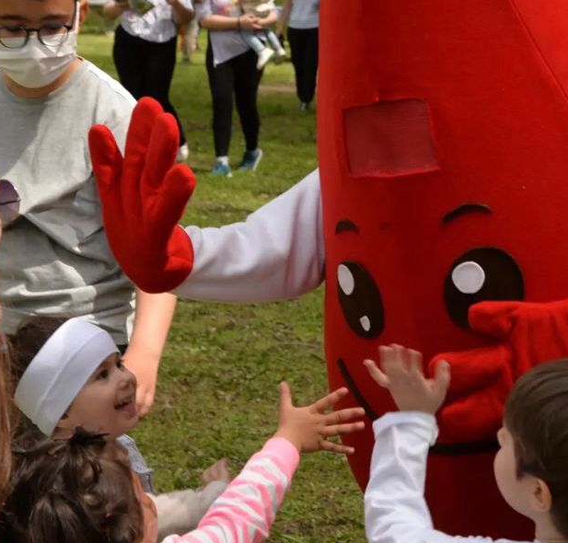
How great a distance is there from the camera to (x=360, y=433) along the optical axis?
267 centimetres

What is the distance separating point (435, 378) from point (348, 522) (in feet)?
7.80

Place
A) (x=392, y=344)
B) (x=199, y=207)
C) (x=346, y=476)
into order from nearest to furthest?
1. (x=392, y=344)
2. (x=346, y=476)
3. (x=199, y=207)

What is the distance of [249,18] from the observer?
10107 mm

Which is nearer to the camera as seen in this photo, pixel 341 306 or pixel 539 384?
pixel 539 384

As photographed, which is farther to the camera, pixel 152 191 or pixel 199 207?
pixel 199 207

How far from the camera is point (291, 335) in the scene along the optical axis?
6.75m

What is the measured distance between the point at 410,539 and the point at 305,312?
4968 mm

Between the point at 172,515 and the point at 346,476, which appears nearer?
the point at 172,515

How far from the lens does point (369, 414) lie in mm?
2612

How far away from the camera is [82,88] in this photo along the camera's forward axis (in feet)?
10.1

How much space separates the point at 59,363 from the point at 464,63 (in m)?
0.91

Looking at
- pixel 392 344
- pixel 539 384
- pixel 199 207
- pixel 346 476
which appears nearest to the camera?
pixel 539 384

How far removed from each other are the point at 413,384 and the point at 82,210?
37.9 inches

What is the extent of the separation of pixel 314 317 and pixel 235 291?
4.26 meters

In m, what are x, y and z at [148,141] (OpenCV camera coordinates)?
(-0.24, -0.23, 2.50)

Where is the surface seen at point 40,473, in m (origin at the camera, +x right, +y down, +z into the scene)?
(-0.37, 0.31, 2.18)

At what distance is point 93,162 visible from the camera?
103 inches

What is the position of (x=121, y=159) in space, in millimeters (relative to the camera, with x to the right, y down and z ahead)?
(-297, -205, 2597)

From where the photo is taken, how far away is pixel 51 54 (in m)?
3.00

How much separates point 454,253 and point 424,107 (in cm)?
25

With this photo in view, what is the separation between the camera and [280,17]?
14.0 m

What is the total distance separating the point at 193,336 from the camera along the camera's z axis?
679 cm
